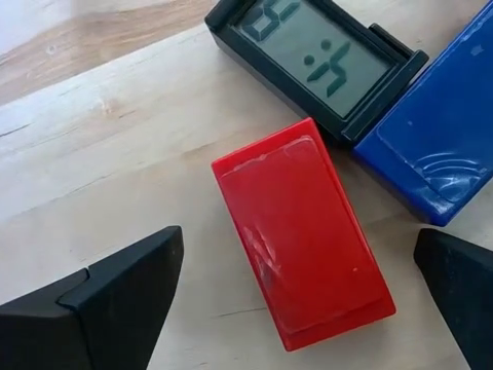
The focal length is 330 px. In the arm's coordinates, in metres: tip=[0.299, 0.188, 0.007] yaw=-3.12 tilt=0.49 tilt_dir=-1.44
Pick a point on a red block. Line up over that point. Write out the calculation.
Red block: at (304, 231)
Spot straight below the gripper: (299, 245)
Gap right in the image ≈ 0.001 m
Gap up in the image ≈ 0.004 m
Image right, in the arm's axes = (cos(yaw), sin(yaw)) = (cos(-3.12), sin(-3.12)) = (-1.000, -0.022)
Image up, in the arm's axes = (-sin(yaw), cos(yaw)) = (0.022, -1.000)
Move = gap right × image right + gap up × image up = 0.001 × (-1.000, -0.022) + 0.004 × (0.022, -1.000) = (-0.001, -0.004) m
Goal = tip + move = (0.299, 0.188) + (-0.001, -0.004) = (0.298, 0.184) m
Length of the move = √((-0.001)² + (-0.004)²) = 0.004 m
Lined up before moving (within 0.02 m)? 0.004 < 0.02, so yes
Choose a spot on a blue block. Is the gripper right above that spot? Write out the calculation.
Blue block: at (472, 113)
Spot straight below the gripper: (299, 245)
Gap right in the image ≈ 0.047 m
Gap up in the image ≈ 0.036 m
Image right, in the arm's axes = (cos(yaw), sin(yaw)) = (cos(-3.12), sin(-3.12)) = (-1.000, -0.022)
Image up, in the arm's axes = (-sin(yaw), cos(yaw)) = (0.022, -1.000)
Move = gap right × image right + gap up × image up = 0.047 × (-1.000, -0.022) + 0.036 × (0.022, -1.000) = (-0.046, -0.037) m
Goal = tip + move = (0.299, 0.188) + (-0.046, -0.037) = (0.253, 0.151) m
Length of the move = √((-0.046)² + (-0.037)²) = 0.059 m
Lined up (within 0.02 m)? 0.059 ≥ 0.02, so no
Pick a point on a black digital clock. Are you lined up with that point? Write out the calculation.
Black digital clock: at (313, 57)
Spot straight below the gripper: (299, 245)
Gap right in the image ≈ 0.005 m
Gap up in the image ≈ 0.056 m
Image right, in the arm's axes = (cos(yaw), sin(yaw)) = (cos(-3.12), sin(-3.12)) = (-1.000, -0.022)
Image up, in the arm's axes = (-sin(yaw), cos(yaw)) = (0.022, -1.000)
Move = gap right × image right + gap up × image up = 0.005 × (-1.000, -0.022) + 0.056 × (0.022, -1.000) = (-0.004, -0.056) m
Goal = tip + move = (0.299, 0.188) + (-0.004, -0.056) = (0.295, 0.132) m
Length of the move = √((-0.004)² + (-0.056)²) = 0.056 m
Lined up (within 0.02 m)? 0.056 ≥ 0.02, so no
